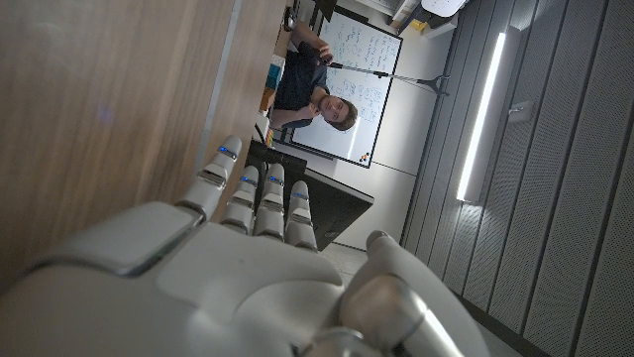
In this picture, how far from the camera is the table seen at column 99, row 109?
0.10 metres

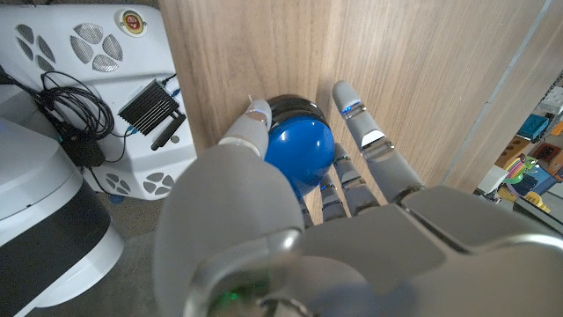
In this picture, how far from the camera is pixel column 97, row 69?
0.50 metres

